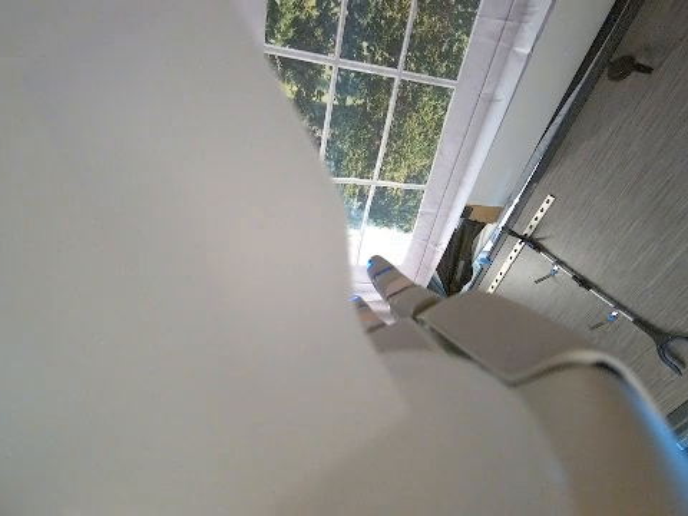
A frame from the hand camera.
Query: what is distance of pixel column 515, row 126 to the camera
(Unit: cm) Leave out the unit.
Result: 166.8
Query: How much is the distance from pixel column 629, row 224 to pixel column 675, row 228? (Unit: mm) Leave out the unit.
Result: 130
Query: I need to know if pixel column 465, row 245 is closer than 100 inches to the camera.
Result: Yep.
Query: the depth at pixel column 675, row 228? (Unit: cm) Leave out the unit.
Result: 128.1
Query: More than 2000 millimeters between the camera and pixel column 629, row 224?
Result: Nope.
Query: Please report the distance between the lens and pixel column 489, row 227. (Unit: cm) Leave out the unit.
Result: 200.7
